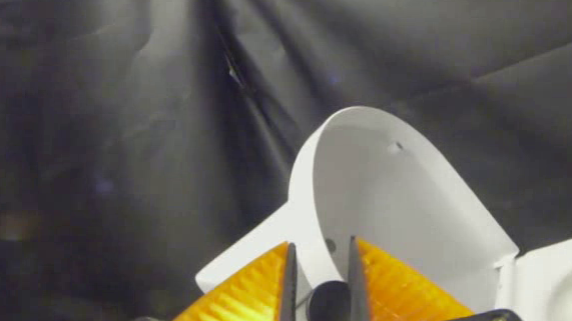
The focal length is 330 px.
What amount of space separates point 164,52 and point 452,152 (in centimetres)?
66.0

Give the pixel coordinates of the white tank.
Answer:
(234, 255)

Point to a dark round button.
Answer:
[329, 308]

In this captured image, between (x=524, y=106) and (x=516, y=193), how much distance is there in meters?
0.245

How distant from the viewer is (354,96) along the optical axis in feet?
2.434

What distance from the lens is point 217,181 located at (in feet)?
1.922

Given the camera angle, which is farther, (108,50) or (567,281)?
(108,50)

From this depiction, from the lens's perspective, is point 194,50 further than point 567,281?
Yes

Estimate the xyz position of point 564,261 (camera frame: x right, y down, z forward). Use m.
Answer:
(0.439, 0.215, 0.367)

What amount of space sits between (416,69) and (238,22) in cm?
43.2

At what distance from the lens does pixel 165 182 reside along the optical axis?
1.780 ft

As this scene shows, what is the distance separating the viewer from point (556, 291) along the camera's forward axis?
1.095ft

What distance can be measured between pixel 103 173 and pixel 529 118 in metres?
0.825

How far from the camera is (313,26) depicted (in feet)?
2.350

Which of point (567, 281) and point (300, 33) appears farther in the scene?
point (300, 33)

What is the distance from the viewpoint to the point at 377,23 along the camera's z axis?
63.8cm

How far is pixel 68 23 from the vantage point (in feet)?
1.570

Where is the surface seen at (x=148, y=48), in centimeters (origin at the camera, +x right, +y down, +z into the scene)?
(-26.4, -23.0, 54.5)

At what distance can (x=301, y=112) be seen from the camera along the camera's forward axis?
2.405ft
